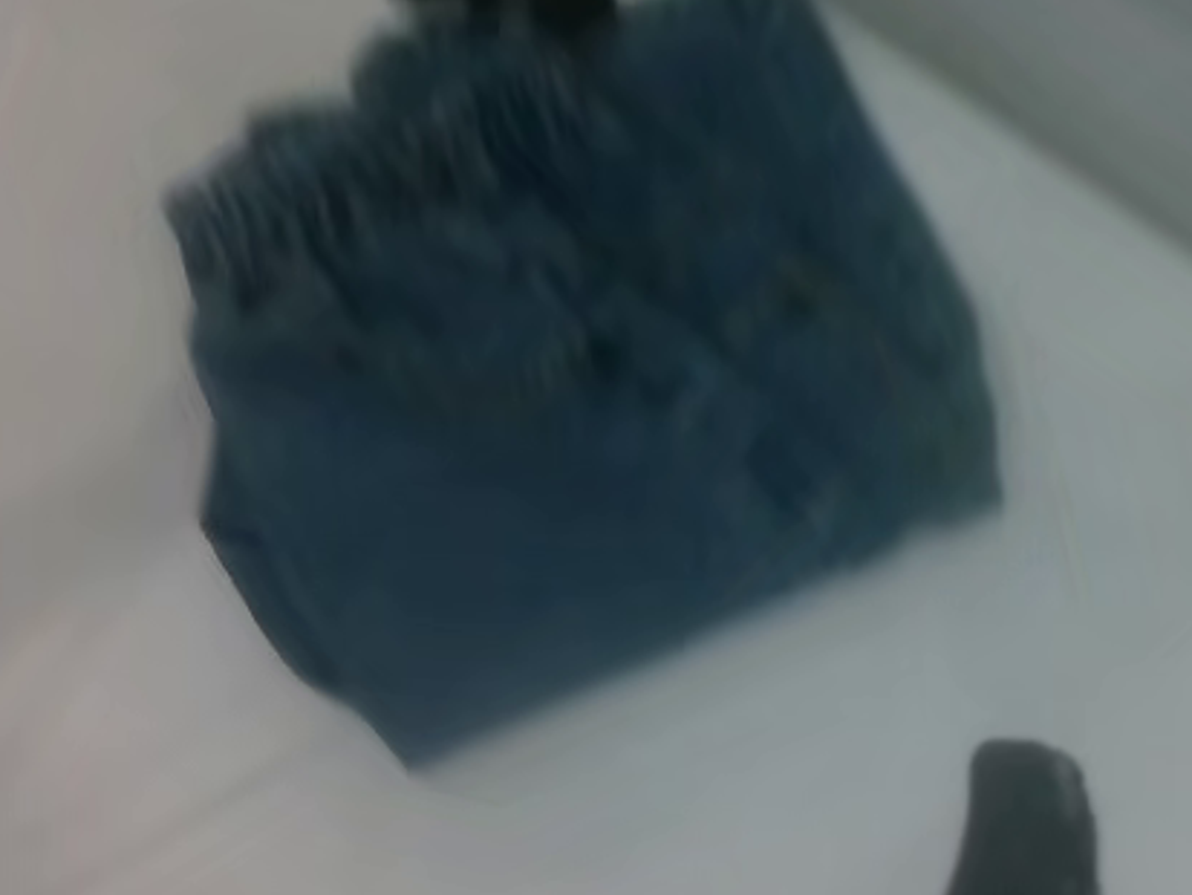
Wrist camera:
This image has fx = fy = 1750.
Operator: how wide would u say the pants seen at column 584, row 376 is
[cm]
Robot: It's about 28.8 centimeters across.
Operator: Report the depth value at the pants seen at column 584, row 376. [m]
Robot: Somewhere near 0.649 meters.
